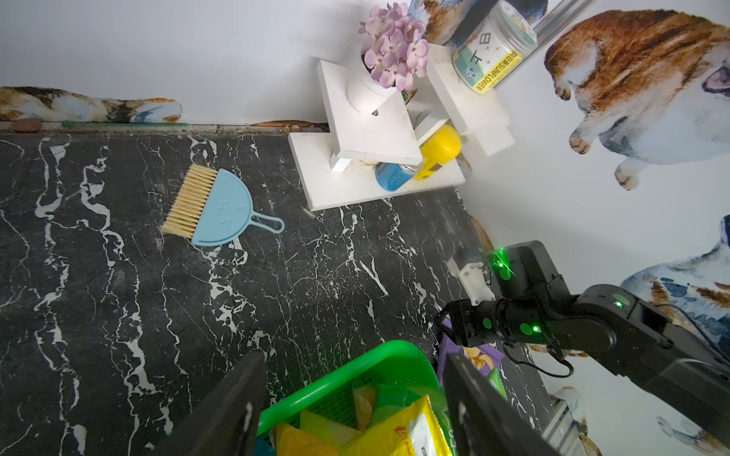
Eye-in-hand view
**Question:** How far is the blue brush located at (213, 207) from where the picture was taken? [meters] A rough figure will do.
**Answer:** About 0.38 m.

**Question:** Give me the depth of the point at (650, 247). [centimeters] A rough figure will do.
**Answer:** About 48 cm.

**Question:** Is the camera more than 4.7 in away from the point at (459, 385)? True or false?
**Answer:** False.

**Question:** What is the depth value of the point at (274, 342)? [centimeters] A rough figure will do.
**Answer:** About 36 cm.

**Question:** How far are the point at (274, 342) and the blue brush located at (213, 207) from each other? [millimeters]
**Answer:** About 208 mm.

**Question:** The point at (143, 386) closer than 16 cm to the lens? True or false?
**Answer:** False.

